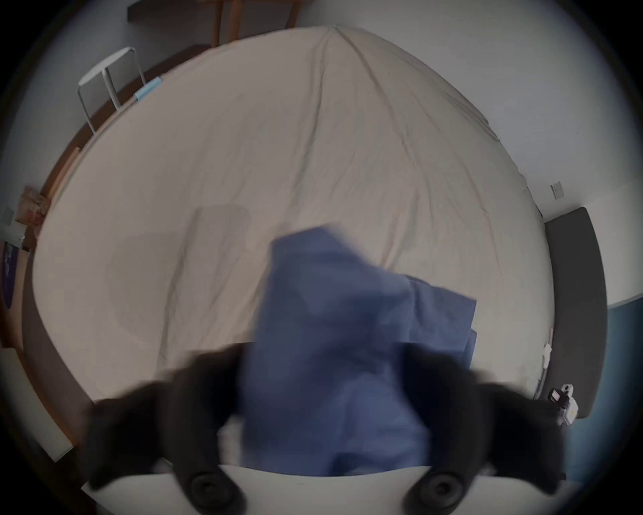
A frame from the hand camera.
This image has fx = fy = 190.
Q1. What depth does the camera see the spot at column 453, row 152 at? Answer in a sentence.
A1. It's about 11.4 inches away.

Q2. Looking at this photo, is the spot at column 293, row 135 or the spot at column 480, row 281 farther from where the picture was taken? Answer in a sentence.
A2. The spot at column 480, row 281 is more distant.

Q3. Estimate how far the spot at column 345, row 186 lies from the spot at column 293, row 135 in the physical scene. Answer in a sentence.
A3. It comes to 3.1 inches.

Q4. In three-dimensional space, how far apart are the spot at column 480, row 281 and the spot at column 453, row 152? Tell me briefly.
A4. Approximately 10.4 inches.

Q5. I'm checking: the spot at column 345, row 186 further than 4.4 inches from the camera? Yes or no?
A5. yes

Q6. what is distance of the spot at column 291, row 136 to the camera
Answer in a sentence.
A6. I'd say 6.6 inches.

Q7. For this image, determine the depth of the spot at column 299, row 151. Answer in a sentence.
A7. It's roughly 6.6 inches from the lens.

